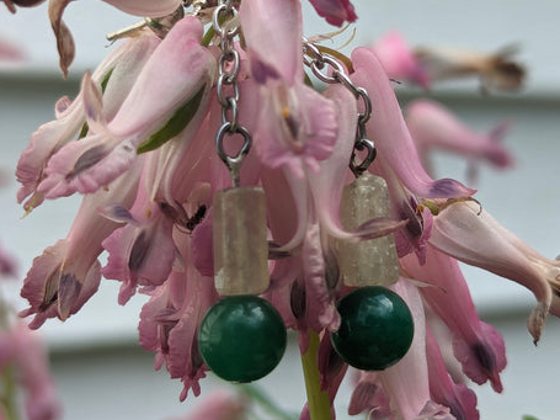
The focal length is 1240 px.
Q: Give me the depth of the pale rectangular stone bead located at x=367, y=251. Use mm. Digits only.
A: 140
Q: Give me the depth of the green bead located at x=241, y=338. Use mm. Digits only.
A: 137
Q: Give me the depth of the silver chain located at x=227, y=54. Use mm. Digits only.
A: 147
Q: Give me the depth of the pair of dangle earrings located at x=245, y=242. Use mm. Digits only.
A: 137
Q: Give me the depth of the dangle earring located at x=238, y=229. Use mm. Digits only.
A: 138
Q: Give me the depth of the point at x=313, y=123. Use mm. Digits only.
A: 135
